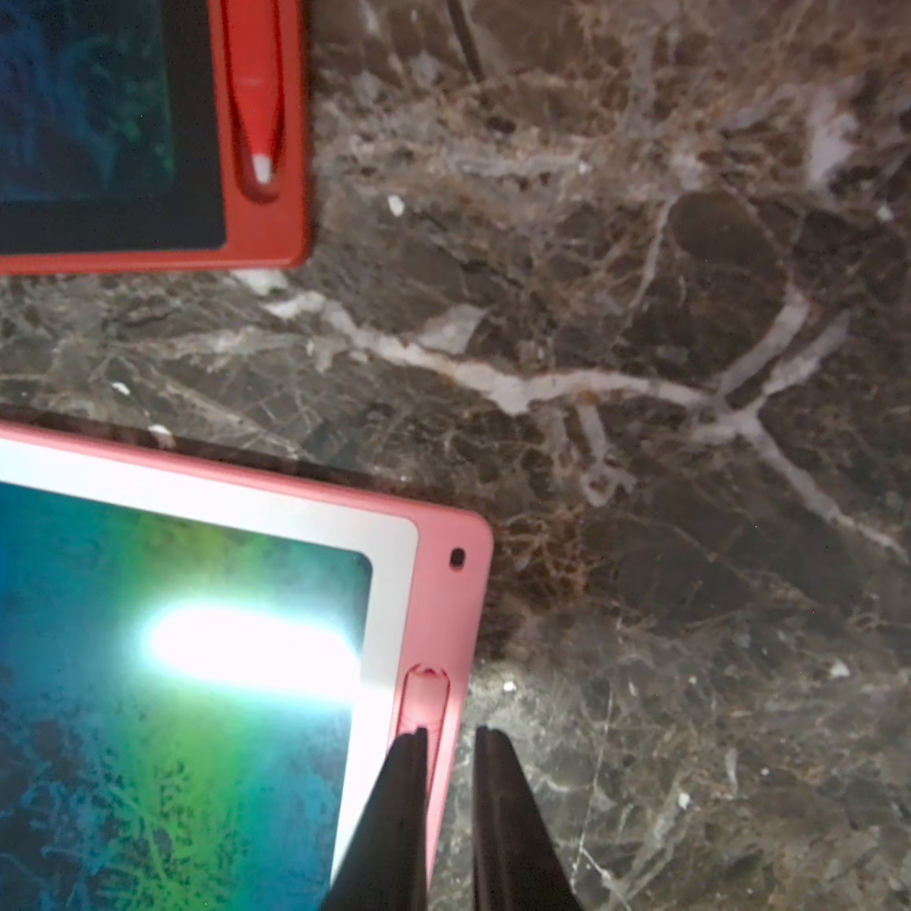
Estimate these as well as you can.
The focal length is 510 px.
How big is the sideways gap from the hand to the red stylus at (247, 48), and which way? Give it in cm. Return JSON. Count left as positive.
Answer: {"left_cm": 3.7}
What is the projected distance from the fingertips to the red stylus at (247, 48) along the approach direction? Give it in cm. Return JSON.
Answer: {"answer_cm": 5.1}
